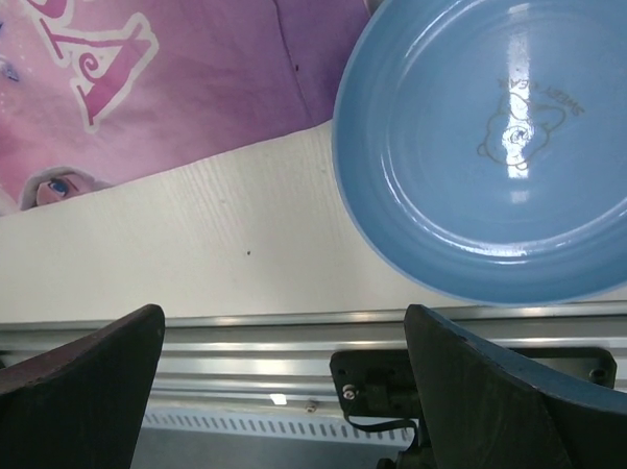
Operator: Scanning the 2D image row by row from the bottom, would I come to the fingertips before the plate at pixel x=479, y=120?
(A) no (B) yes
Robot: B
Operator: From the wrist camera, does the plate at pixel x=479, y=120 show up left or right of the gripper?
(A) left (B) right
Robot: B
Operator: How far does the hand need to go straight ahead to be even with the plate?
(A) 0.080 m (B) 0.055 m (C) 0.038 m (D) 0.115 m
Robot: D
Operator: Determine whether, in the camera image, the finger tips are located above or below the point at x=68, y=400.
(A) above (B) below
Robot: A
